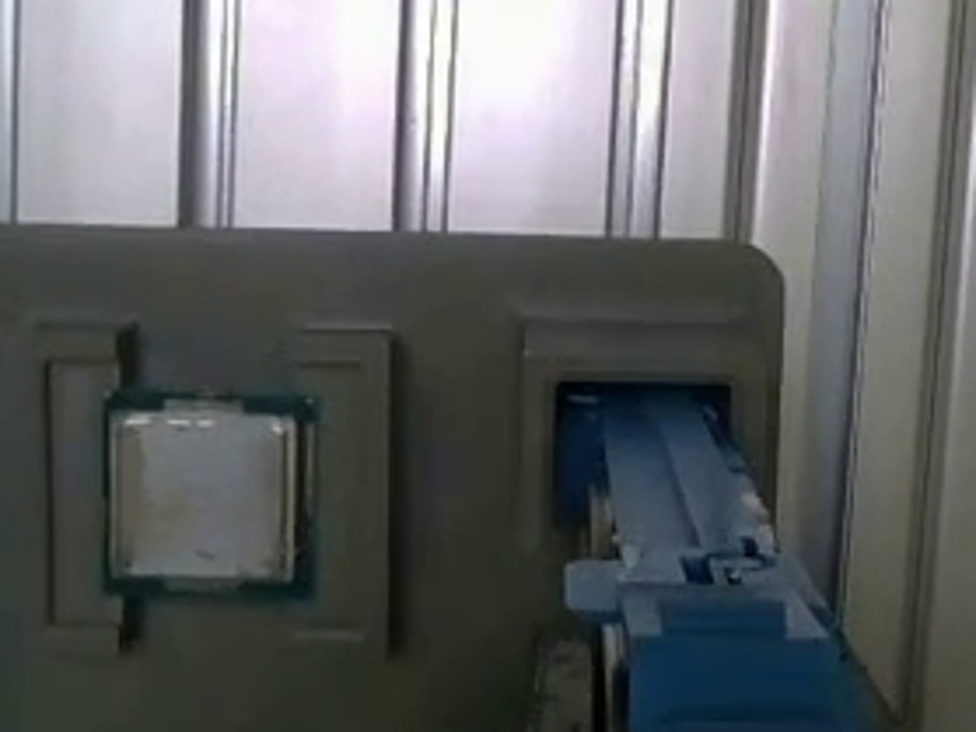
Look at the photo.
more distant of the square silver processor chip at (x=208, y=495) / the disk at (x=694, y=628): the square silver processor chip
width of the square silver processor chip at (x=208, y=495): 3.6 cm
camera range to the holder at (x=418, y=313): 24.6 cm
